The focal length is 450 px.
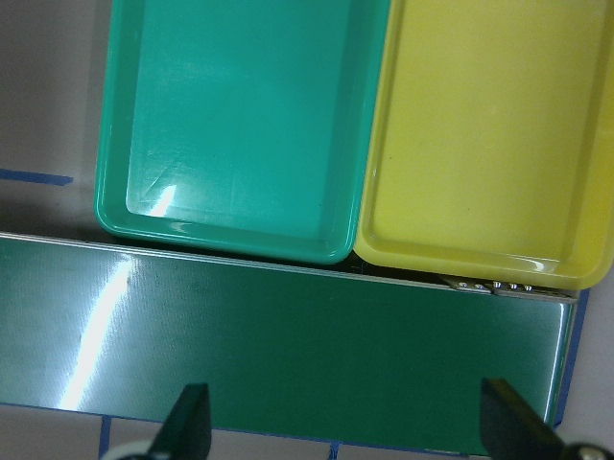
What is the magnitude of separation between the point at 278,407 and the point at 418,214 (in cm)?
23.2

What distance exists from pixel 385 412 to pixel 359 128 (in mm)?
264

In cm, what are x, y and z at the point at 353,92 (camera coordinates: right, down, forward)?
(4.3, -13.4, 43.5)

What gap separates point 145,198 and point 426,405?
0.34m

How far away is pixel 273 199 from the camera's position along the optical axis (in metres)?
0.45

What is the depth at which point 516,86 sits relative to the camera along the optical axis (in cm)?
44.5

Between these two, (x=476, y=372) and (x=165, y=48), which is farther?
(x=165, y=48)

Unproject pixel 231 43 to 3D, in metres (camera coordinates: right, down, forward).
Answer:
(-0.075, -0.182, 0.434)

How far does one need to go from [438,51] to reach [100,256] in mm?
372

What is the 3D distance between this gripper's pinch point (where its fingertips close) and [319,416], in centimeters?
27.2

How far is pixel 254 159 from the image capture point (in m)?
0.45

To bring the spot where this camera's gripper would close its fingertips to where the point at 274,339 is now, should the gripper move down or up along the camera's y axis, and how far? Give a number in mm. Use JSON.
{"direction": "down", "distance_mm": 41}

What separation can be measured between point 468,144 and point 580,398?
30.3 centimetres

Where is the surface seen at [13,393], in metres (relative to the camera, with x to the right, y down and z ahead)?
(-0.267, 0.148, 0.401)

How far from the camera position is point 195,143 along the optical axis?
17.44 inches

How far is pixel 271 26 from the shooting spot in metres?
0.43

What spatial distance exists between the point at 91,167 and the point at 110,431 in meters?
0.28

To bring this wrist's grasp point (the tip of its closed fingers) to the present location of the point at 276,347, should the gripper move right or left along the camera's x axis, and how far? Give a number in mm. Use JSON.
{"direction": "left", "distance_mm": 41}

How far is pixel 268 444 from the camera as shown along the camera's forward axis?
0.48m

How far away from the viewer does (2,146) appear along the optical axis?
1.450 feet

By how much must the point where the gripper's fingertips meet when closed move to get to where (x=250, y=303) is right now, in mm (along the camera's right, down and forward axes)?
(-63, 7, 236)

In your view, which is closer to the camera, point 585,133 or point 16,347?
point 16,347

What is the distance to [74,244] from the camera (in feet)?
1.27

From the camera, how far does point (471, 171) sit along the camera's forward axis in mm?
453

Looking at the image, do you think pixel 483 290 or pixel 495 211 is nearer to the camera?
pixel 483 290
